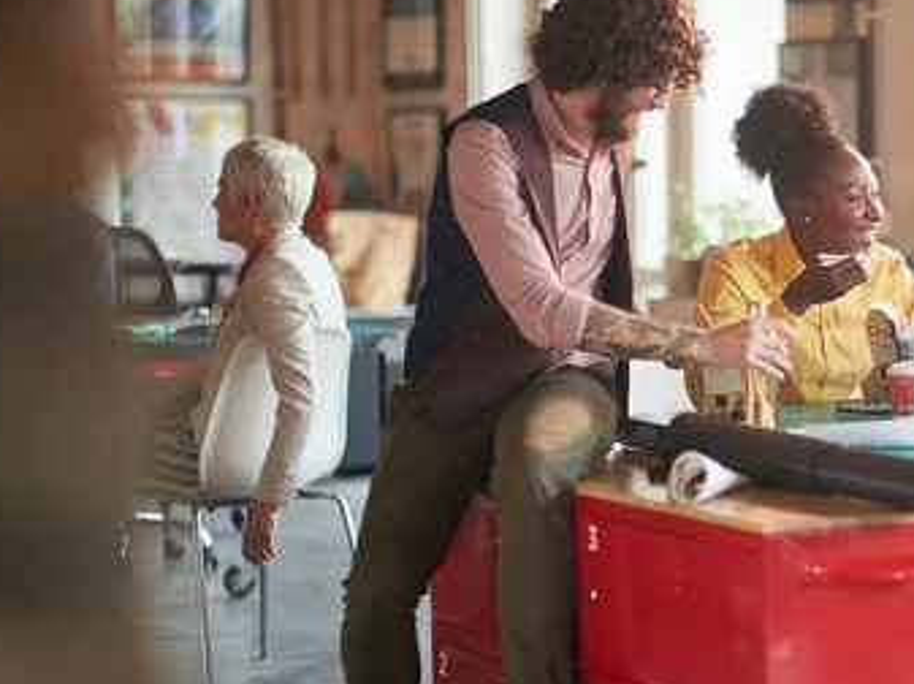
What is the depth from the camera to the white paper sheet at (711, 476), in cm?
321.3
